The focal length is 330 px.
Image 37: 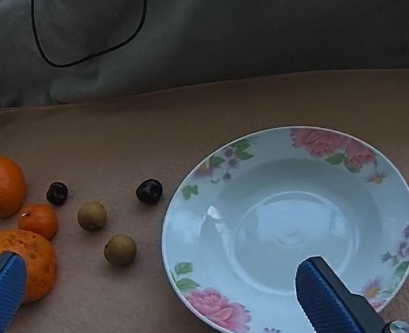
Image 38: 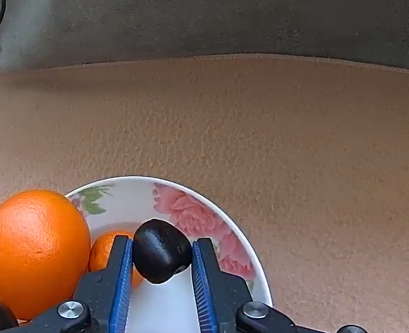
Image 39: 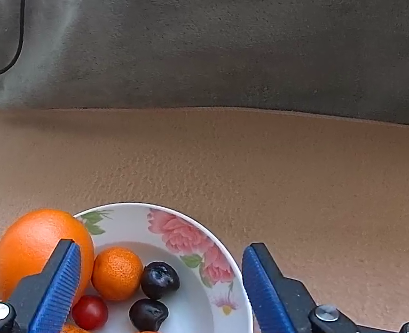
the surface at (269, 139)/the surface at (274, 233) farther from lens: The surface at (269, 139)
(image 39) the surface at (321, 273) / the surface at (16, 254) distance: 19.3cm
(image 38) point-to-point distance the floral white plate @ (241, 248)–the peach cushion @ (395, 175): 10.5cm
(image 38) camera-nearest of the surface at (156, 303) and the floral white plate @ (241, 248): The floral white plate @ (241, 248)
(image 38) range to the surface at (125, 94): 26.1cm
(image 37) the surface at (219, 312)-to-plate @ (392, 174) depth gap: 3.1cm
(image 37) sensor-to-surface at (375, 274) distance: 17.9cm
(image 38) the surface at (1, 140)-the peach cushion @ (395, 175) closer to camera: The peach cushion @ (395, 175)
